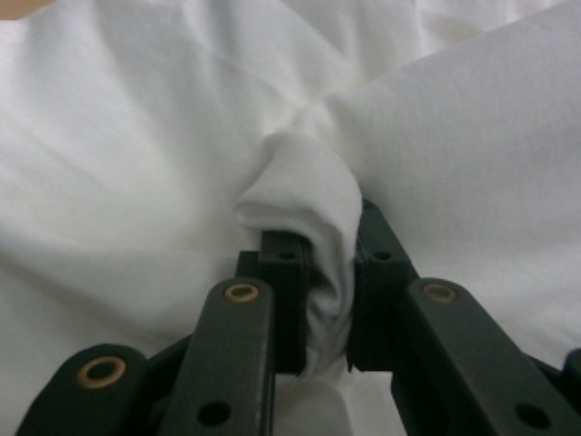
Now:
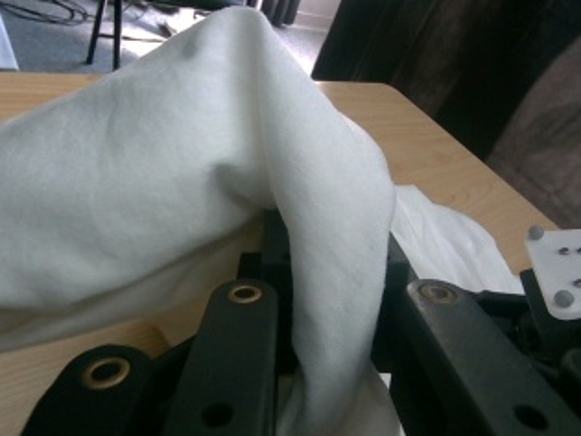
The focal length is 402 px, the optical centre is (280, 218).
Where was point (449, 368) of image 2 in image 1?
on the gripper
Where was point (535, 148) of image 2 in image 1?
out of view
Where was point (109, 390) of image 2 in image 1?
on the gripper
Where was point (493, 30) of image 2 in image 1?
out of view
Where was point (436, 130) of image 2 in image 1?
out of view
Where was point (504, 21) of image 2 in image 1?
out of view
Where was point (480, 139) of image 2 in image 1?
out of view
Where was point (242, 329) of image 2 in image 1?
on the gripper
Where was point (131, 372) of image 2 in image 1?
on the gripper
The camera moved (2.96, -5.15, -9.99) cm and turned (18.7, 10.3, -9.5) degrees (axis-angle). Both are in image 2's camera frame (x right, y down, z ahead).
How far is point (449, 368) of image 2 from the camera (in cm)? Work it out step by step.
In image 1: it moves with the camera, so can't triangulate
Estimated depth ≈ 5.7 cm
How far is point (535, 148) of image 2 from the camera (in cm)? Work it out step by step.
In image 1: out of view, so can't triangulate
Estimated depth ≈ 125.7 cm
